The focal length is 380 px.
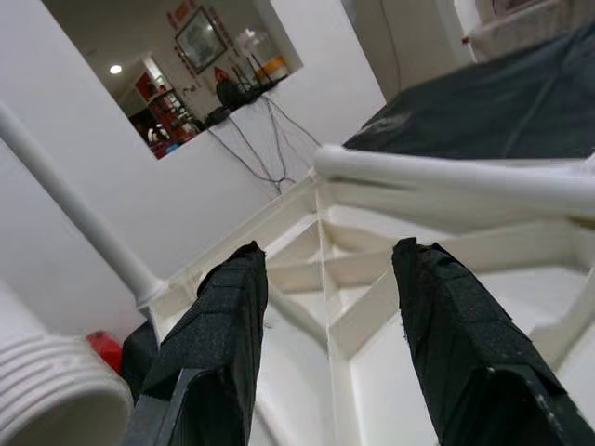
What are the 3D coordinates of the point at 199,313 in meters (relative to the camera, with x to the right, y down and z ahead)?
(-0.018, 0.018, 0.071)

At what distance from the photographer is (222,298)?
0.243 ft

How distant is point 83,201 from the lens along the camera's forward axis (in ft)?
1.560

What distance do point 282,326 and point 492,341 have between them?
0.835 feet

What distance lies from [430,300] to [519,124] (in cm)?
53.0

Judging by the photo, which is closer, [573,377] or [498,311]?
[498,311]

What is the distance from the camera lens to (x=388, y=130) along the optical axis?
2.529 feet

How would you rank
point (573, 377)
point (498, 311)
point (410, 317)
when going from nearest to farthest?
point (498, 311), point (410, 317), point (573, 377)

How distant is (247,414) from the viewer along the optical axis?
0.230ft

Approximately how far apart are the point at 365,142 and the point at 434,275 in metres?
0.707

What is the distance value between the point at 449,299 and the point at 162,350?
0.053 metres

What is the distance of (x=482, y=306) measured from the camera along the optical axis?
69 mm

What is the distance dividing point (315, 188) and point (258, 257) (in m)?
0.452

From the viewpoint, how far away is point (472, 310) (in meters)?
0.068

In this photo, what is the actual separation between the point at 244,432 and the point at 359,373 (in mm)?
174

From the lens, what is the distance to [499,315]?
2.64 inches

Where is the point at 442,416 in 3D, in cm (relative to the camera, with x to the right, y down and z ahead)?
(2.9, 3.9, 7.4)

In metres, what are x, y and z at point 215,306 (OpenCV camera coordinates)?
(-0.016, 0.017, 0.072)

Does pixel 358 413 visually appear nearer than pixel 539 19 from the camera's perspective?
Yes

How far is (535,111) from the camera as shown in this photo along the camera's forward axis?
0.523 m

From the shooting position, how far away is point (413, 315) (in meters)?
0.091

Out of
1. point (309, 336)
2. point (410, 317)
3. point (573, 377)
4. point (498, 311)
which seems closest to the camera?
point (498, 311)

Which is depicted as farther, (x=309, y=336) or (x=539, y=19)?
(x=539, y=19)
